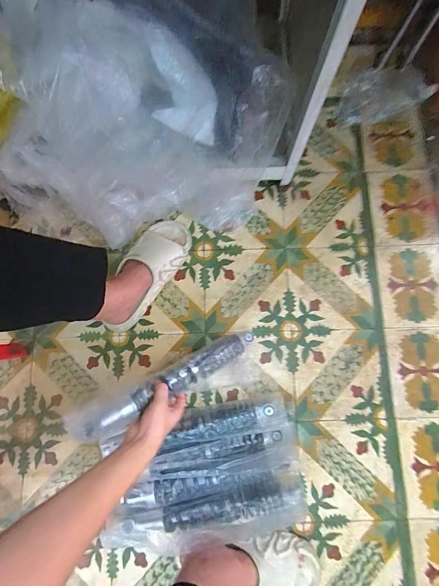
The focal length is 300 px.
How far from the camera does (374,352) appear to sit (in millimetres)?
681

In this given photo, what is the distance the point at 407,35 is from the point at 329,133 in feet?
0.899

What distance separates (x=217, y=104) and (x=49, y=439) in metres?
0.766

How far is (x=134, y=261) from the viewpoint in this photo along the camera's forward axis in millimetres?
644

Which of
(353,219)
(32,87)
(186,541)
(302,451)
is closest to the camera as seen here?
(32,87)

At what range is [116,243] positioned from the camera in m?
0.693

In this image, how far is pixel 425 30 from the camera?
678mm

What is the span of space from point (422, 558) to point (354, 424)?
28.4 cm

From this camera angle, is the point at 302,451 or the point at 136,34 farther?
the point at 302,451

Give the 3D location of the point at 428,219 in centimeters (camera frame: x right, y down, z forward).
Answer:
(51.5, -18.3, 71.3)

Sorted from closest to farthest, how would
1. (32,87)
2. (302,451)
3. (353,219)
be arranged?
1. (32,87)
2. (302,451)
3. (353,219)

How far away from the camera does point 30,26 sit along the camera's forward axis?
1.973ft

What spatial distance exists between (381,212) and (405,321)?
0.272 meters

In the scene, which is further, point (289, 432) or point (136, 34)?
point (289, 432)

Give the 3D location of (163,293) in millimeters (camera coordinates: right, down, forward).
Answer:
(-132, 1, 711)

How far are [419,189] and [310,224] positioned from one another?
290 millimetres

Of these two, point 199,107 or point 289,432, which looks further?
point 289,432

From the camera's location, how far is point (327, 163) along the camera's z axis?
29.38 inches

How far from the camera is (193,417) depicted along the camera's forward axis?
25.14 inches

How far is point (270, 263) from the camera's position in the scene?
71.7 cm

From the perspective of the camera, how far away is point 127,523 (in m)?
0.606

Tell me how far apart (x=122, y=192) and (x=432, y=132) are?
782 mm

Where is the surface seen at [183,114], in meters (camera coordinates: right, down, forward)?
(-0.068, -0.343, 0.562)
